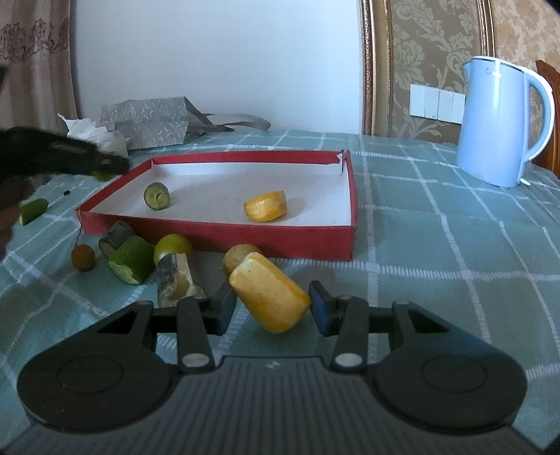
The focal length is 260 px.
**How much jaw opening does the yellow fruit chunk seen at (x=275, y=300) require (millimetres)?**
That'd be about 26 mm.

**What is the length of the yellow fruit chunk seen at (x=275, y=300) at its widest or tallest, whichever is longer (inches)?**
1.6 in, roughly.

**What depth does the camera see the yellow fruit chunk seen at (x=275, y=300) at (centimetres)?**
Maybe 12.4 cm.

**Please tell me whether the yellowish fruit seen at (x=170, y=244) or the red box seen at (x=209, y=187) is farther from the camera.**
I think the red box.

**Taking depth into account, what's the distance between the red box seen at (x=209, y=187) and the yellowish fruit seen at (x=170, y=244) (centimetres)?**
That's roughly 17.0 cm.

